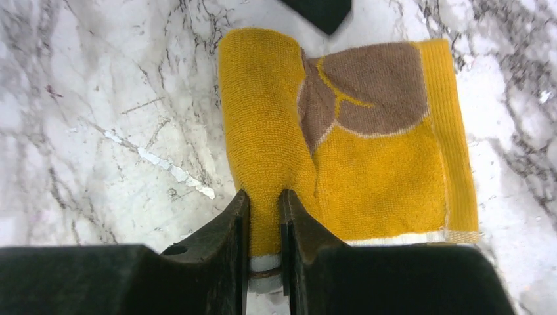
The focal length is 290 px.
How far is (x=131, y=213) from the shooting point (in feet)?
0.62

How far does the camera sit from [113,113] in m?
0.20

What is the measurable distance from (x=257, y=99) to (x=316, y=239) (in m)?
0.08

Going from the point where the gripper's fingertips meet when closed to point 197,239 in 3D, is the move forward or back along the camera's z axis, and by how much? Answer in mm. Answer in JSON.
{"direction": "back", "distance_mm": 68}

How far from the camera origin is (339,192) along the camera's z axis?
164 mm

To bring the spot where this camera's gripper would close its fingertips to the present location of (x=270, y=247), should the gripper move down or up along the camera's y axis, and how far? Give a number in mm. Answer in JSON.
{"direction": "down", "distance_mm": 21}

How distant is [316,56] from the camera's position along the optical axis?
19.4 centimetres

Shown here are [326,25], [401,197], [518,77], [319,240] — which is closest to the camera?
[319,240]

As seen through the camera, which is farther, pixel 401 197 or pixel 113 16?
pixel 113 16

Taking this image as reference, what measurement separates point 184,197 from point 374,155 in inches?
4.83

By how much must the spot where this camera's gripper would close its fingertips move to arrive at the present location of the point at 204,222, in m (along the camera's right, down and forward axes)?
(-0.043, 0.022, 0.035)

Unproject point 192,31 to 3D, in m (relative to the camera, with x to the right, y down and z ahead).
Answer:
(-0.063, -0.091, 0.202)

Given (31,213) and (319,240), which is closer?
(319,240)

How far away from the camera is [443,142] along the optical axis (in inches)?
6.49

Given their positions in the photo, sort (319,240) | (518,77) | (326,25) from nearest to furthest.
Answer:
(319,240) → (326,25) → (518,77)

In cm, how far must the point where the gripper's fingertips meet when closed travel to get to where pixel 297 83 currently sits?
6.5

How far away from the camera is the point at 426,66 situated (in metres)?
0.17

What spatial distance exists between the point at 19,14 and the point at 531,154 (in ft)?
1.22

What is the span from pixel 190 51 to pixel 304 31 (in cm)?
8.1

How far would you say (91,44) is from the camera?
20.5 centimetres

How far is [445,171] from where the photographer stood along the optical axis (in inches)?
6.41

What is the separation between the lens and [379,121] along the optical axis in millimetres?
169

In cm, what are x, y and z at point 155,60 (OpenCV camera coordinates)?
(-8.9, -7.0, 20.1)

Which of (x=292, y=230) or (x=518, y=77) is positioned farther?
(x=518, y=77)

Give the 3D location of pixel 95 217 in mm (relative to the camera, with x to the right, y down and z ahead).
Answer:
(-124, 39, 189)

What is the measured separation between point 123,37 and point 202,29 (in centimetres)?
5.8

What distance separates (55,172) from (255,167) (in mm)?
156
